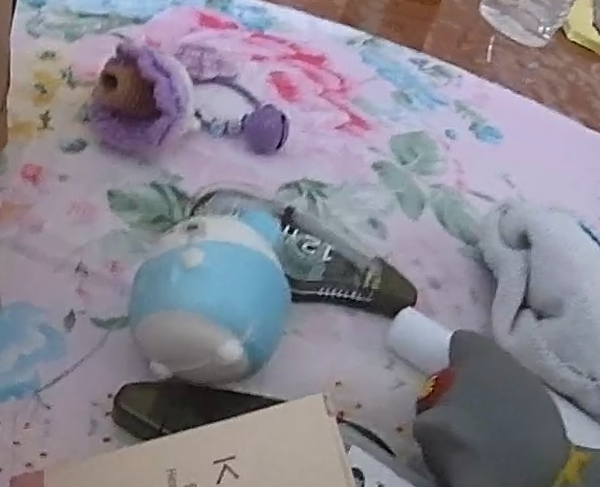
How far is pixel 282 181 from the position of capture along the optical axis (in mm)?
279

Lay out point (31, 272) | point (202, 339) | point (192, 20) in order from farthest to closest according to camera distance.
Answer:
1. point (192, 20)
2. point (31, 272)
3. point (202, 339)

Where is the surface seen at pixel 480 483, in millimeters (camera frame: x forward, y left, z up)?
(168, -50, -61)

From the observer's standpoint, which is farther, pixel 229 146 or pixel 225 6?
pixel 225 6

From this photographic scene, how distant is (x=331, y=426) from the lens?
0.449 feet

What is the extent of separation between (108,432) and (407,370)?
103mm

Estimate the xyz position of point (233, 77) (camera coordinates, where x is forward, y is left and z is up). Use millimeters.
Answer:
(323, 30, 81)

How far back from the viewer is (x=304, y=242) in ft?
0.790

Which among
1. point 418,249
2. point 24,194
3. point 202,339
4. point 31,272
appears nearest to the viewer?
point 202,339

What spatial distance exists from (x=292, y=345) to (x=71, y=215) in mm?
90

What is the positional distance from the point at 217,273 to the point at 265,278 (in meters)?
0.014

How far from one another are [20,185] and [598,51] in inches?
19.85

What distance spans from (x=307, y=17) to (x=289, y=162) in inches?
5.78

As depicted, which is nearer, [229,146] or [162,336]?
[162,336]

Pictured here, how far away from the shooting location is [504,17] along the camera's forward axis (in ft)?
1.582

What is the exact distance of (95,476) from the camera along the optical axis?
139 mm

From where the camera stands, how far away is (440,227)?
0.291 metres

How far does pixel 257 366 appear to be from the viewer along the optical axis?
184mm

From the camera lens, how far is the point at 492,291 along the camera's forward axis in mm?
273

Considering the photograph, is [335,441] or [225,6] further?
[225,6]

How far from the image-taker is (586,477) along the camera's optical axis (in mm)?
174

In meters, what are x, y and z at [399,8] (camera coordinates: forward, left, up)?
(0.455, -0.074, 0.165)

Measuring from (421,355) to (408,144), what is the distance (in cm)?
13.4
